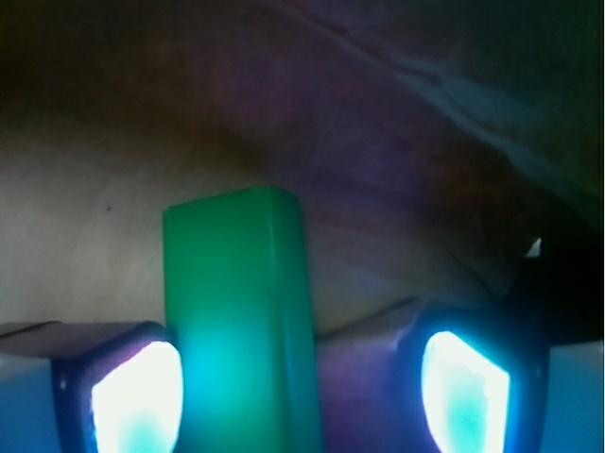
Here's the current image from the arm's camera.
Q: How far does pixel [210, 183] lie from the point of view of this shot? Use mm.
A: ~95 mm
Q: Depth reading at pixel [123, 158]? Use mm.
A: ~95 mm
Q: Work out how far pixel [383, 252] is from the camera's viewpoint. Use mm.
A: ~90 mm
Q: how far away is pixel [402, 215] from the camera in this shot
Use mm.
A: ~90 mm
